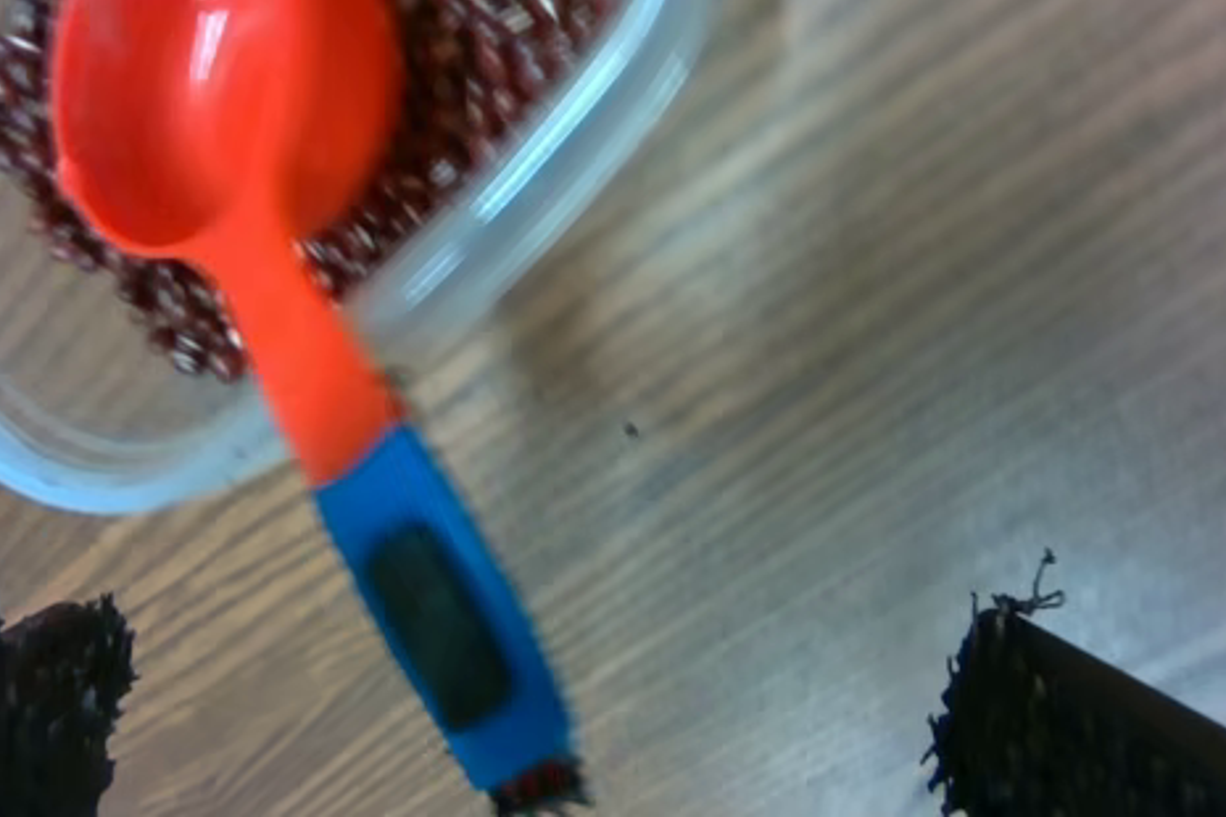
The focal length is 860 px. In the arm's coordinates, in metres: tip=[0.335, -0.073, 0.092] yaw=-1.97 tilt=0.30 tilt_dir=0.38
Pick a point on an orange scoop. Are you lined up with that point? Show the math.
Orange scoop: at (228, 54)
Where the gripper would land: (646, 397)
Error right in the image ≈ -0.070 m
Error up in the image ≈ 0.071 m
Image right, in the arm's axes = (cos(yaw), sin(yaw)) = (cos(-1.97), sin(-1.97)) = (-0.389, -0.921)
Image up, in the arm's axes = (-sin(yaw), cos(yaw)) = (0.921, -0.389)
Move = error right × image right + error up × image up = -0.070 × (-0.389, -0.921) + 0.071 × (0.921, -0.389) = (0.093, 0.037) m
Target = tip + move = (0.335, -0.073) + (0.093, 0.037) = (0.428, -0.036) m
Length of the move = √(0.093² + 0.037²) = 0.100 m
Lined up (within 0.02 m)? 0.100 ≥ 0.02, so no
